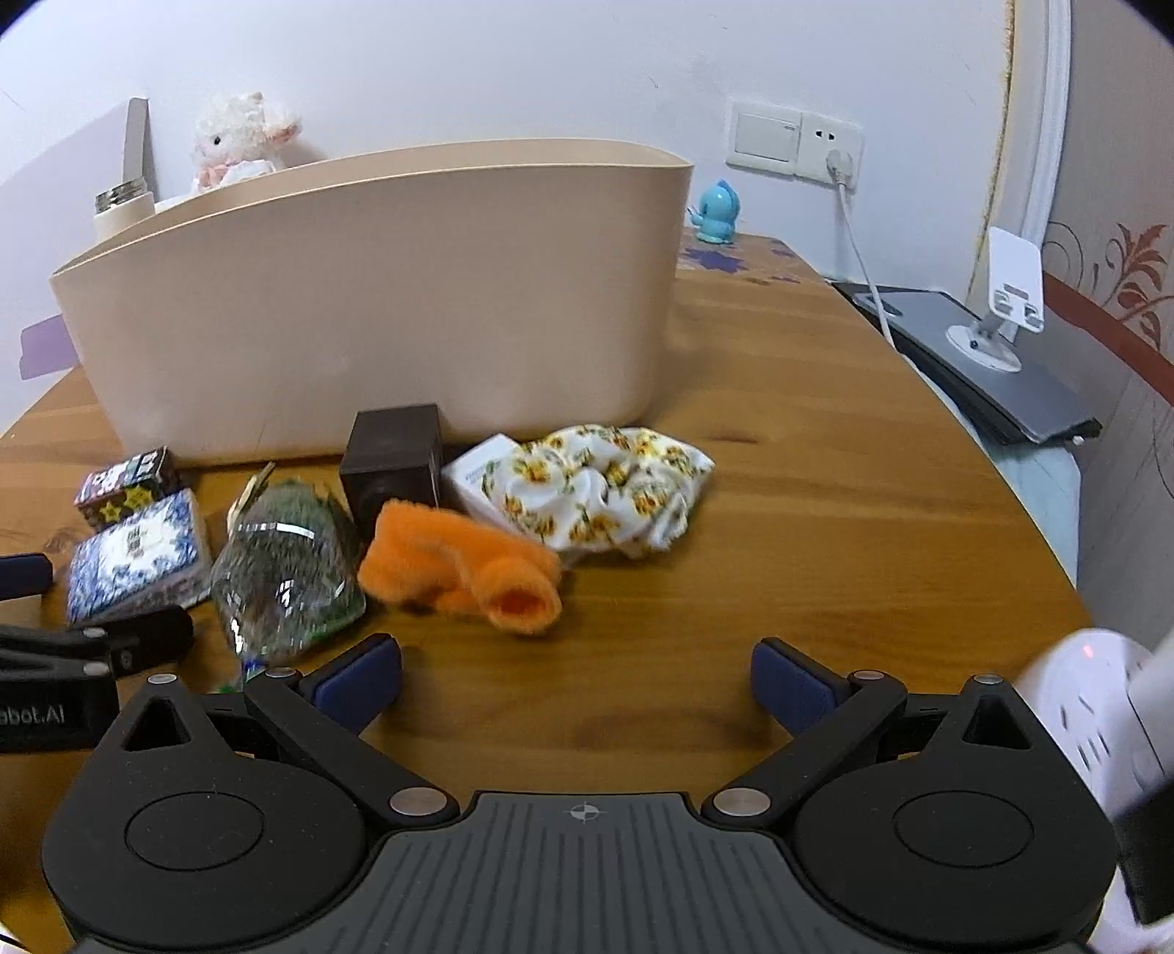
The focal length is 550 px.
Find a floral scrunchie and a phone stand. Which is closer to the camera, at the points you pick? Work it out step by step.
Floral scrunchie: pixel (609, 492), depth ≈ 16.1 cm
Phone stand: pixel (1005, 308), depth ≈ 38.2 cm
Comparison: 16.1 < 38.2
Answer: floral scrunchie
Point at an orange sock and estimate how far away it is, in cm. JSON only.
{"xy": [469, 572], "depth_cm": 14.8}
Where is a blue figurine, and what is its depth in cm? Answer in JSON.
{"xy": [715, 213], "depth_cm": 50.5}
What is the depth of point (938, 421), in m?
0.270
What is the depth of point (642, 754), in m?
0.134
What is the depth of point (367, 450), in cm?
17.7
